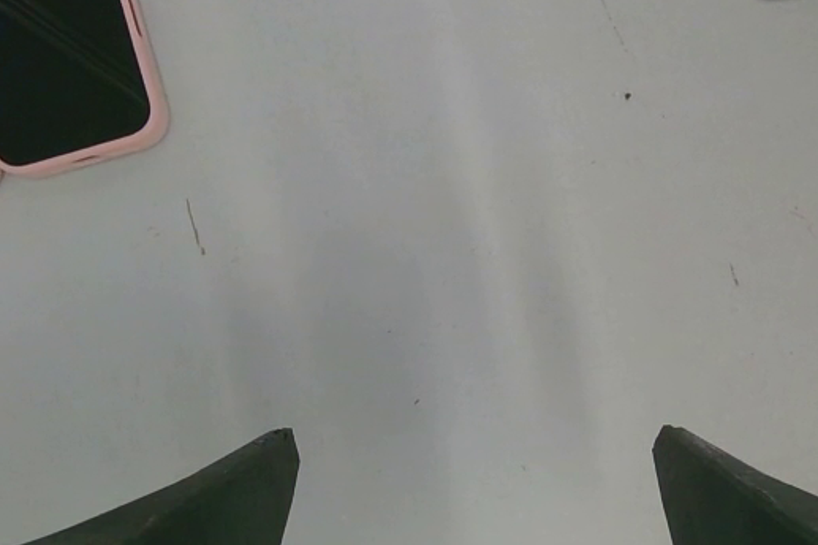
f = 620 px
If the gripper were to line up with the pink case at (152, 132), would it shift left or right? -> left
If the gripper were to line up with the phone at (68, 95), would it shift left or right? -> left
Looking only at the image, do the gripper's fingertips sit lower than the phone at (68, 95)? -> yes
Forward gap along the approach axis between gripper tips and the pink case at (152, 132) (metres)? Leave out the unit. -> 0.159
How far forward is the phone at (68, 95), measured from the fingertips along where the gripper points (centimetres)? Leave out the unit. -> 16.8
